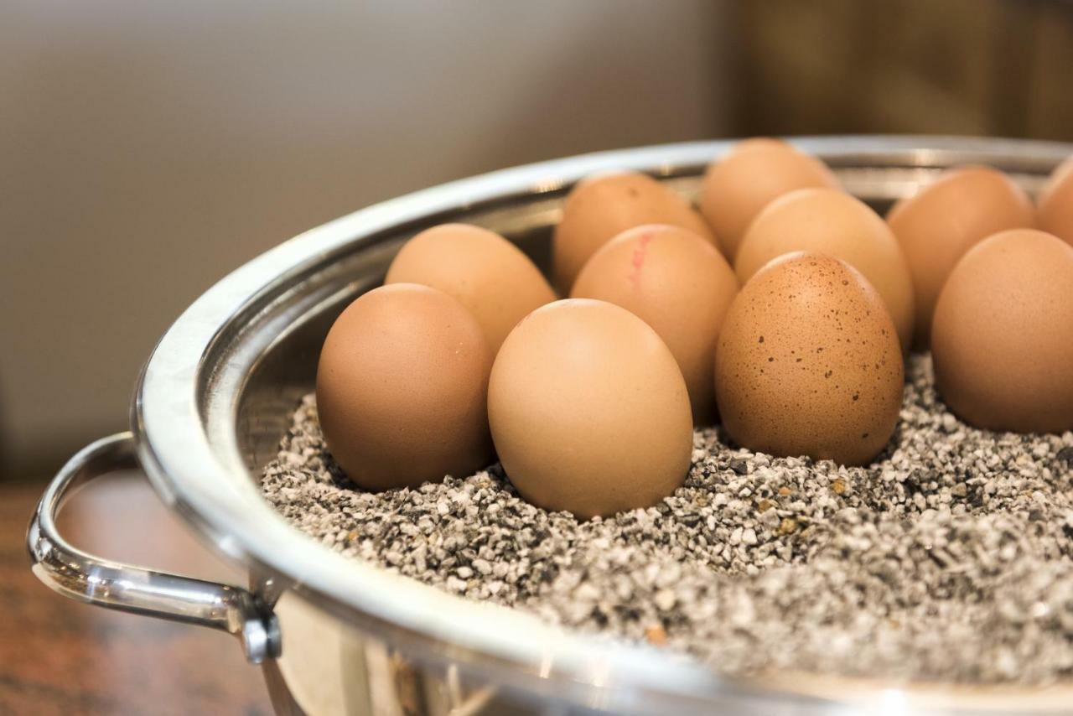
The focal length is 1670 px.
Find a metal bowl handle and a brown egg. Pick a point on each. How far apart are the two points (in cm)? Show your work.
Metal bowl handle: pixel (138, 578), depth ≈ 33.1 cm
Brown egg: pixel (589, 410), depth ≈ 36.1 cm
Difference across the image ≈ 9.6 cm
Depth difference = 36.1 - 33.1 = 3.0 cm
Distance = sqrt(difference across the image^2 + depth difference^2) = sqrt(9.6^2 + 3.0^2) = 10.1 cm
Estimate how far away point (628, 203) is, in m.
0.461
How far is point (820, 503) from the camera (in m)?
0.365
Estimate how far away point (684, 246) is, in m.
0.417
